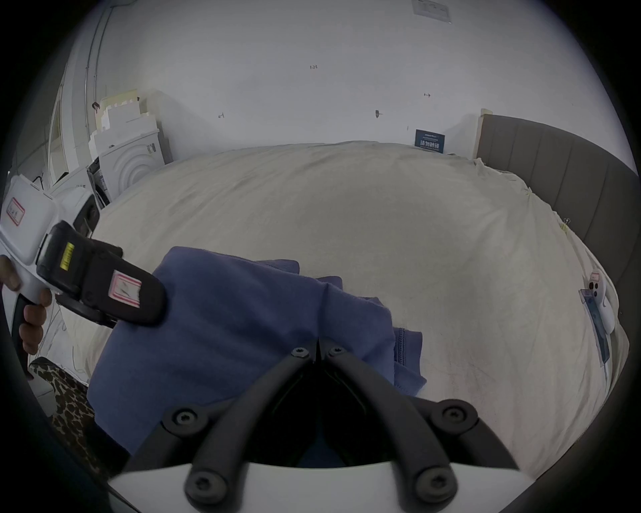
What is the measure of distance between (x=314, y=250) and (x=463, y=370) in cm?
18.5

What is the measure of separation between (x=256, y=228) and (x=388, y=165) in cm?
39.9

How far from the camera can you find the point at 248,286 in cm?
12.1

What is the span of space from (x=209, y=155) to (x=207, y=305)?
1.235m

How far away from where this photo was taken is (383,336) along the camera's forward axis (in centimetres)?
11.0

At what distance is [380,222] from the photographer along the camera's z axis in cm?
24.5

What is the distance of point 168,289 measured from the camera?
11.5cm

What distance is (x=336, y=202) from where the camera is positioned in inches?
11.40

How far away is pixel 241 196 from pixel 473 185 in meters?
0.542

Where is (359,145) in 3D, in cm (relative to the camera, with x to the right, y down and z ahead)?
(16.9, -49.1, 73.3)

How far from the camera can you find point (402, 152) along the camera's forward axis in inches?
23.98

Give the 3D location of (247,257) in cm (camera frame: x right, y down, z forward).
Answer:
(-8.4, 0.0, 20.6)

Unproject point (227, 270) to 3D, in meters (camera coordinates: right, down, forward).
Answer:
(-0.066, 0.010, 0.124)

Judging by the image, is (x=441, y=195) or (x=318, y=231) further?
(x=441, y=195)

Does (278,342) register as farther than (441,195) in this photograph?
No

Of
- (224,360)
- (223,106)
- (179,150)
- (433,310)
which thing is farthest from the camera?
(179,150)

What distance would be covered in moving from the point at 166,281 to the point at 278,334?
101 millimetres

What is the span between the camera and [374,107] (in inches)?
30.68

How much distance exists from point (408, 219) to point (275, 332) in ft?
0.752

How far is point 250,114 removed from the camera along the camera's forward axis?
89.9 cm

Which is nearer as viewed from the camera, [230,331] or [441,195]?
[230,331]

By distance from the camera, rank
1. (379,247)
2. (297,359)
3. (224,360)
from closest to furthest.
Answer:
(297,359) < (224,360) < (379,247)

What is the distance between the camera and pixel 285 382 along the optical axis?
0.062 meters
